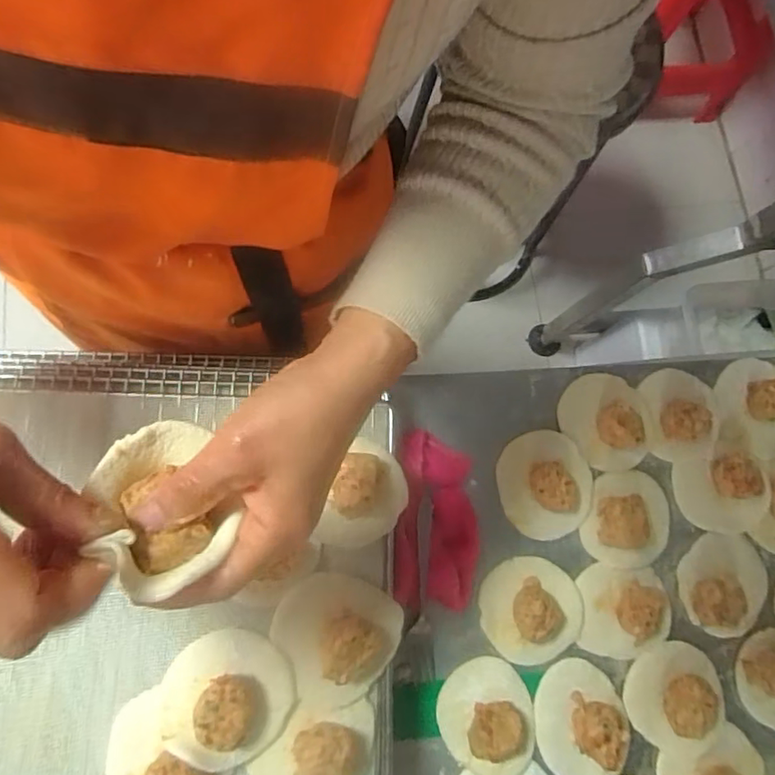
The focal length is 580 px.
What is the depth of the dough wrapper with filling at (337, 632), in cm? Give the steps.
Edge pixels: (334, 572), (334, 708)
Real size ≈ 9.7 cm
Size in the image = 708 − 572 = 136 px
Distance from the camera = focal length × real size ÷ size in the image = 580 × 9.7 ÷ 136 = 41.4 cm
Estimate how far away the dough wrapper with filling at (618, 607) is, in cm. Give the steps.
Edge pixels: (621, 568), (621, 662)
Real size ≈ 8.1 cm
Size in the image = 662 − 568 = 94 px
Distance from the camera = focal length × real size ÷ size in the image = 580 × 8.1 ÷ 94 = 50.0 cm
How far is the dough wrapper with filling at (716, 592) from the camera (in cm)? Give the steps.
Edge pixels: (722, 533), (722, 639)
Real size ≈ 9.4 cm
Size in the image = 639 − 533 = 106 px
Distance from the camera = focal length × real size ÷ size in the image = 580 × 9.4 ÷ 106 = 51.4 cm
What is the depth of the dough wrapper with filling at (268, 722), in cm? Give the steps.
Edge pixels: (226, 628), (226, 772)
Real size ≈ 9.7 cm
Size in the image = 772 − 628 = 144 px
Distance from the camera = focal length × real size ÷ size in the image = 580 × 9.7 ÷ 144 = 39.1 cm
